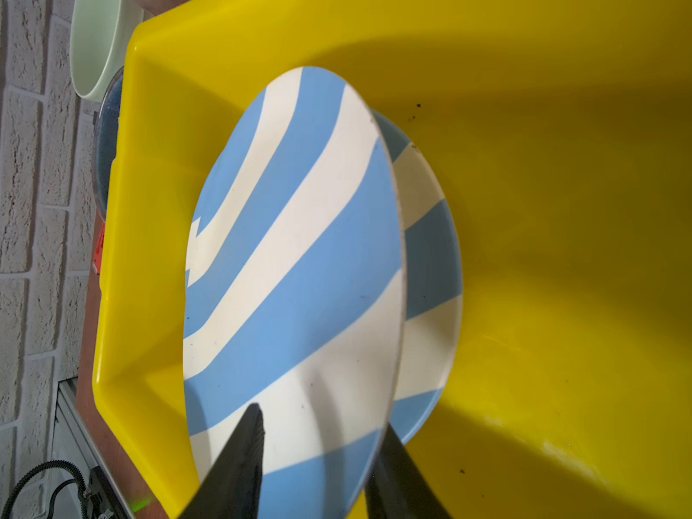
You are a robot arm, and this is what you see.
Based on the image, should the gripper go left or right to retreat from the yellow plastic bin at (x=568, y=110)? left
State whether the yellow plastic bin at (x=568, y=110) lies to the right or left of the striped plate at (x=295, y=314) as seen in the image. right
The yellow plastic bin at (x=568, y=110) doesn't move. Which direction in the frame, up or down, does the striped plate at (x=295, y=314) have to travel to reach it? up
